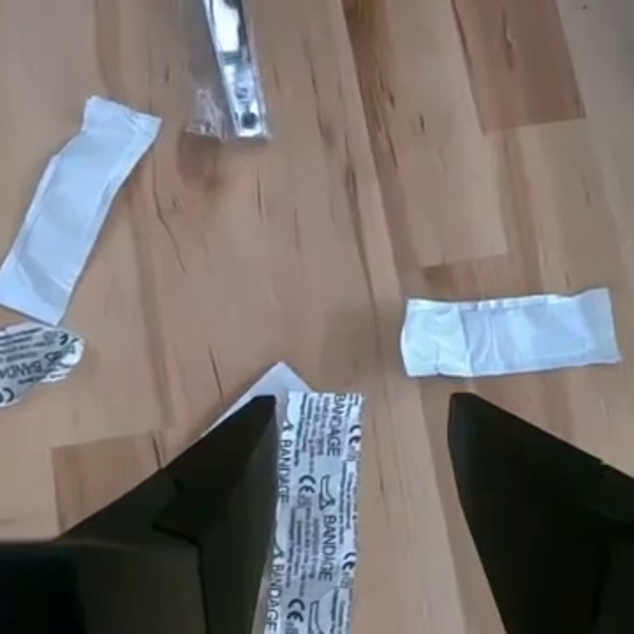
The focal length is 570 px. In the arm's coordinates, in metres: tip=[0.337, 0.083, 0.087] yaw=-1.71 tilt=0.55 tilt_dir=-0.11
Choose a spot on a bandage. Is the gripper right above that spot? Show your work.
Bandage: at (310, 502)
Going straight down, the gripper lands at: (352, 419)
Gap right in the picture: about -0.014 m
Gap up in the picture: about -0.028 m
Picture right, in the arm's axes = (cos(yaw), sin(yaw)) = (cos(-1.71), sin(-1.71)) = (-0.139, -0.990)
Picture up, in the arm's axes = (-sin(yaw), cos(yaw)) = (0.990, -0.139)
Move = gap right * picture right + gap up * picture up = -0.014 * (-0.139, -0.990) + (-0.028) * (0.990, -0.139) = (-0.026, 0.018) m
Goal = tip + move = (0.337, 0.083) + (-0.026, 0.018) = (0.311, 0.101) m
Length of the move = sqrt((-0.026)^2 + 0.018^2) = 0.032 m
Lined up (within 0.02 m)? 0.032 >= 0.02, so no
